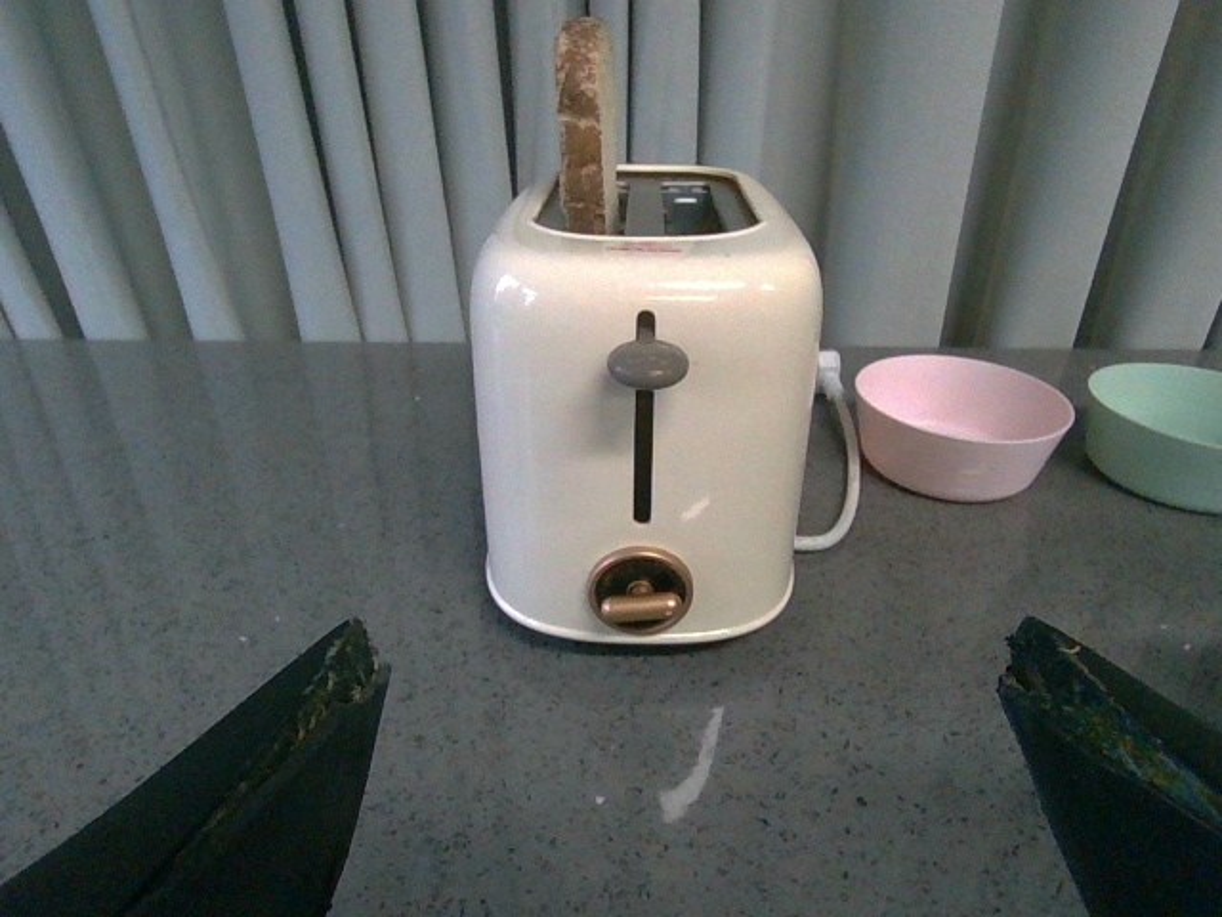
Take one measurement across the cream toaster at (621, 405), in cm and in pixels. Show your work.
Physical size ≈ 12.1 cm
Edge pixels: (476, 405), (810, 405)
Size in the image = 810 - 476 = 334 px
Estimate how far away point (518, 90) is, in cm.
54.7
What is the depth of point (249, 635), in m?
0.331
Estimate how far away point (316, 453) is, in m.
0.479
